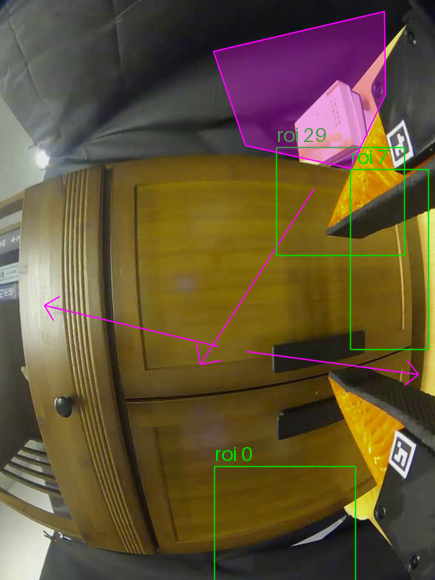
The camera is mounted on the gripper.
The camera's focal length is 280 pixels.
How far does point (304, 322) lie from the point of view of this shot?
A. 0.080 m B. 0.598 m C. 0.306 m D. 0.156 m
C
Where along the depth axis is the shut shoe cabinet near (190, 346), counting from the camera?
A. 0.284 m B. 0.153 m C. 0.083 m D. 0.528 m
A
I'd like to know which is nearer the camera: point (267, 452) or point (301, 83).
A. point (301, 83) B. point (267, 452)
B
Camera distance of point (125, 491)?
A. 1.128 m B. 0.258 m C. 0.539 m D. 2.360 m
B
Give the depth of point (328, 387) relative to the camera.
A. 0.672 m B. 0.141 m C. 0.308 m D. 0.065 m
C
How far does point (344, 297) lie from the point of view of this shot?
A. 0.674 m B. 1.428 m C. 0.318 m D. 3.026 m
C
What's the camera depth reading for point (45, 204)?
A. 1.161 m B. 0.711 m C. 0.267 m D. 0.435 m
C
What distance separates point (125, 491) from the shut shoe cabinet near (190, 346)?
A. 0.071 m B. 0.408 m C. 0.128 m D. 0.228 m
D
